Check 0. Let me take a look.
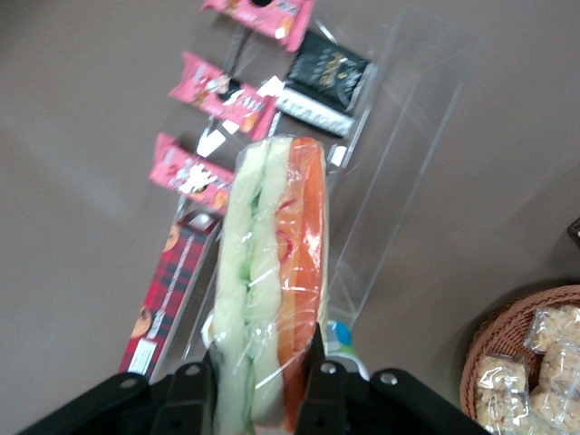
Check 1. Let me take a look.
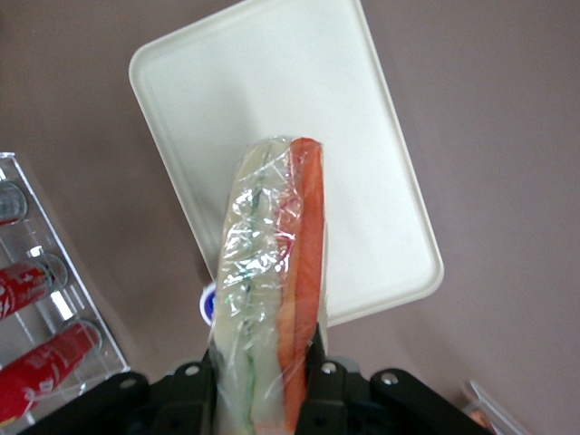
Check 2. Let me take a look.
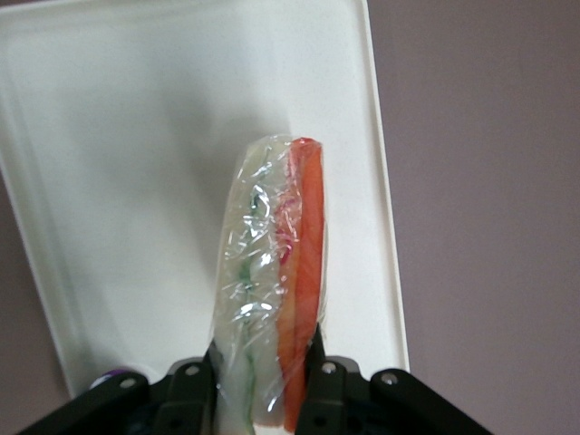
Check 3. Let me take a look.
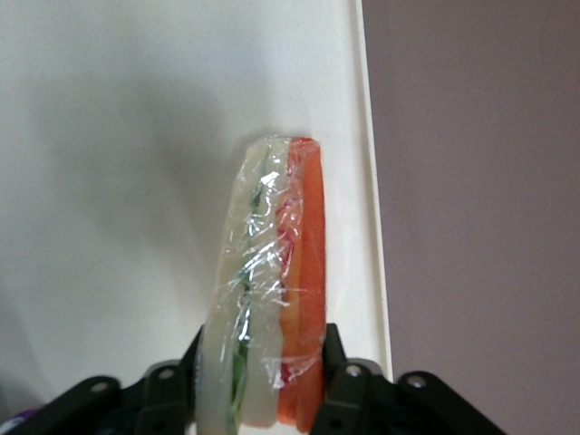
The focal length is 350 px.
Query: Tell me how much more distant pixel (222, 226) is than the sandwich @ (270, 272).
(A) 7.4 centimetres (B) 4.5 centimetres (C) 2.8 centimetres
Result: (A)
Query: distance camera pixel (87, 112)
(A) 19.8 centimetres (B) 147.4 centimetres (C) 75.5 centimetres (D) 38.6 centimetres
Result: (A)
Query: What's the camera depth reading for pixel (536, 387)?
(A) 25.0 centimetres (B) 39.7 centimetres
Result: (A)
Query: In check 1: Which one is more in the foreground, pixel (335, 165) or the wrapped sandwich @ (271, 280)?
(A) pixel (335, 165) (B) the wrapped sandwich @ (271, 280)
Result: (B)
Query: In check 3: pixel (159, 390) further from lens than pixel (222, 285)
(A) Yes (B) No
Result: (B)
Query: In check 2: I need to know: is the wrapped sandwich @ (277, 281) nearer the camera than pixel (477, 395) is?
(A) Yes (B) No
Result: (A)
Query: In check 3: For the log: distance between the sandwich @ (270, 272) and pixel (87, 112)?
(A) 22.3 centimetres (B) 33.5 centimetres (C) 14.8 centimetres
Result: (C)
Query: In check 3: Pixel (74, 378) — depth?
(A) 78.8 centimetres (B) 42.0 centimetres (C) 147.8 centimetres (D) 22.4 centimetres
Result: (D)
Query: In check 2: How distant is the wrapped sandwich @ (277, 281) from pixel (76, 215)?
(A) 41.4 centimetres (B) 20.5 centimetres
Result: (B)
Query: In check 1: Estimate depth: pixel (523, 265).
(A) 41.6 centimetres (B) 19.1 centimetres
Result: (A)
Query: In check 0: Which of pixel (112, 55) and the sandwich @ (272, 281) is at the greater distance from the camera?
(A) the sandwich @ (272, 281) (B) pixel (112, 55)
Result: (B)
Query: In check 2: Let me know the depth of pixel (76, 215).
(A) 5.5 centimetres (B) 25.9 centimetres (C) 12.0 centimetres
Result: (B)
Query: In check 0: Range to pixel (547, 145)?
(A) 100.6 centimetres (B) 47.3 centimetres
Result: (B)
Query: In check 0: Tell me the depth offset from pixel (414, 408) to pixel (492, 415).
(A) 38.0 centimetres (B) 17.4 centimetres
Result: (A)
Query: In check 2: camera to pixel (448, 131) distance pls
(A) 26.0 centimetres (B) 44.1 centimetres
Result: (A)
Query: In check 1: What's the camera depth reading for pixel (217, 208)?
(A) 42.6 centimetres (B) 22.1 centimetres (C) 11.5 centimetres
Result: (A)
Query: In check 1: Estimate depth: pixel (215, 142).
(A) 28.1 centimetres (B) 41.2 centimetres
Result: (B)
